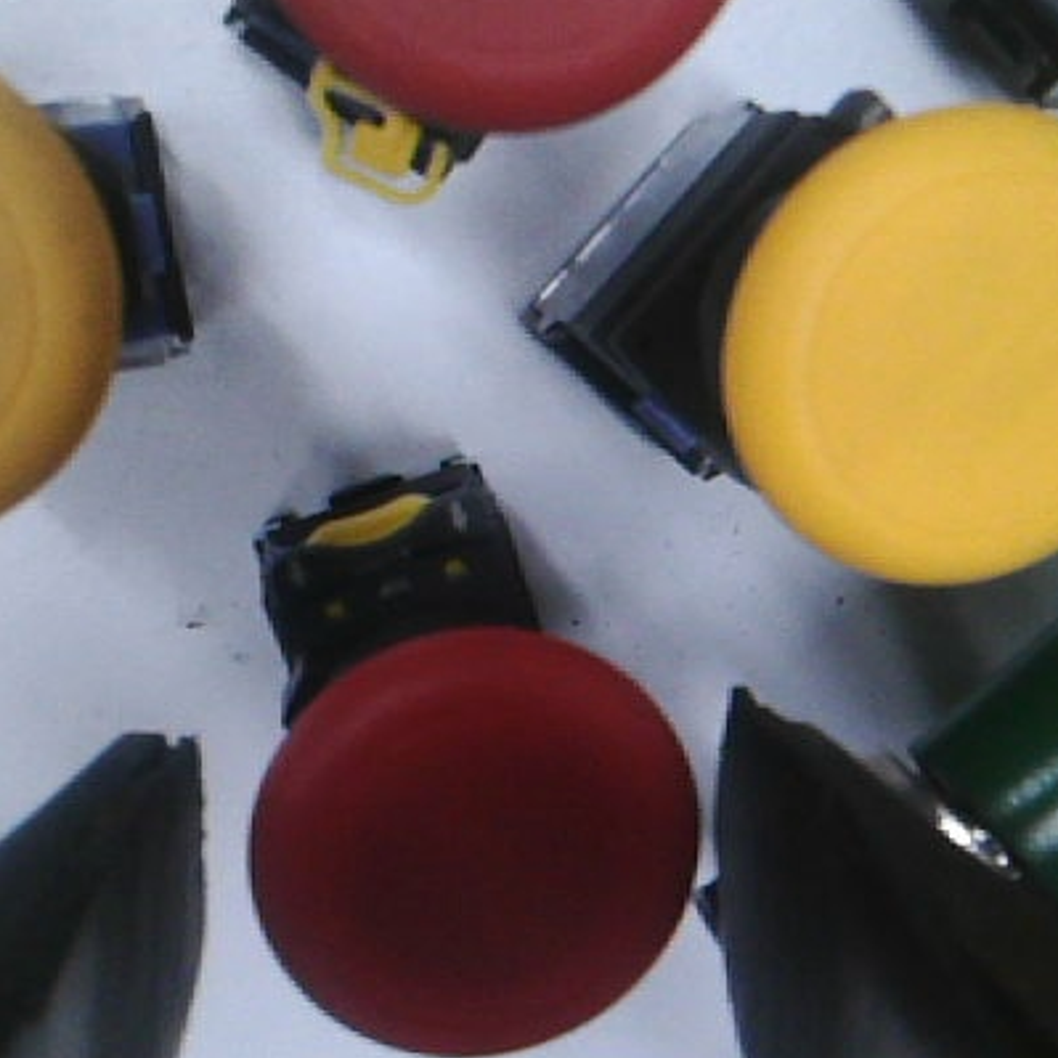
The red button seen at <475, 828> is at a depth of 10.7 cm.
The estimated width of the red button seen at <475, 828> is 3.7 cm.
